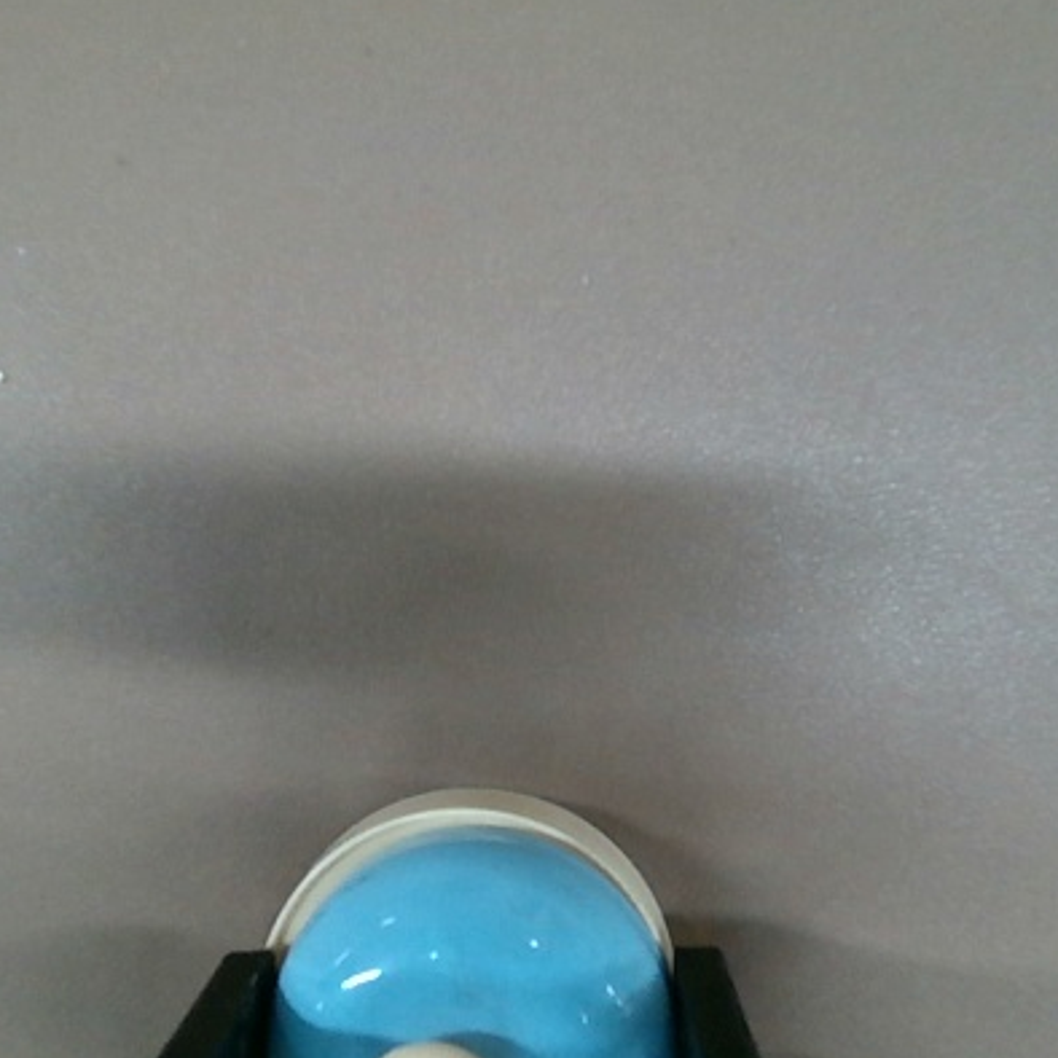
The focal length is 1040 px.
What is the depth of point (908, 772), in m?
0.156
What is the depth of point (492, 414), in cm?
15.8
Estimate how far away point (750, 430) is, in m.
0.155
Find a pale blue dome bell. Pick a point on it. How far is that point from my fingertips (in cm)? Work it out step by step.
Where the fingertips would meet: pixel (472, 994), depth ≈ 16.4 cm
Pale blue dome bell: pixel (471, 1029), depth ≈ 12.8 cm
Ahead = object depth - fingertip depth = 12.8 - 16.4 = -3.6 cm
Right of the fingertips ≈ 0.2 cm
Down from the fingertips ≈ -0.9 cm
Distance = √(ahead² + right² + down²) = √((-3.6)² + 0.2² + (-0.9)²) = 3.7 cm
